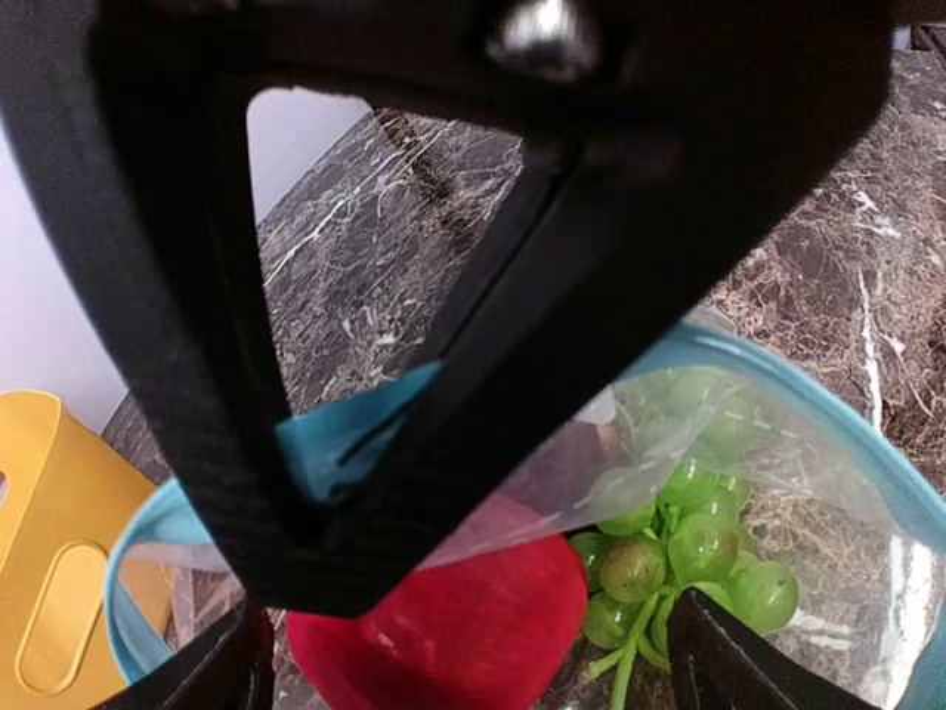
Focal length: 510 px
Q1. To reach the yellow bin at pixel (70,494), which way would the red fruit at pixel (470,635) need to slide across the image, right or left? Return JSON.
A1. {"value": "left"}

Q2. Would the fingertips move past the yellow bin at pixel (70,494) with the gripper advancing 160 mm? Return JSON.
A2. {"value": true}

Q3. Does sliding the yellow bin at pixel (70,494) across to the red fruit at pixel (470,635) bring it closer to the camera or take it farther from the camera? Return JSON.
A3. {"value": "closer"}

